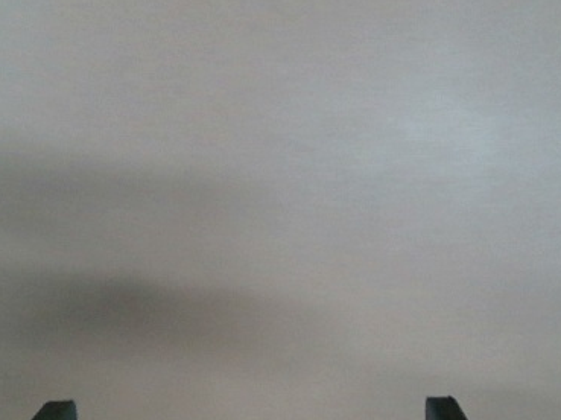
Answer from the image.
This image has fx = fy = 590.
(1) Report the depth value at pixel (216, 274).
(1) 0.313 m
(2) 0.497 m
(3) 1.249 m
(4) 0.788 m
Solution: 1
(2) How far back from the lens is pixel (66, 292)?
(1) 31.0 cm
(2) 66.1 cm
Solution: 1
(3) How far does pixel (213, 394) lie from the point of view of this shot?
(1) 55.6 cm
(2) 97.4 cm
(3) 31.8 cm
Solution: 3
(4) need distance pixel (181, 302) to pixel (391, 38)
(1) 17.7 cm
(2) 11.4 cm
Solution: 1
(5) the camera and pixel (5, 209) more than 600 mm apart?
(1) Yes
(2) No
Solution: 2
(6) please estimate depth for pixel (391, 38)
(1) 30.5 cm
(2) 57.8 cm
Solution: 1
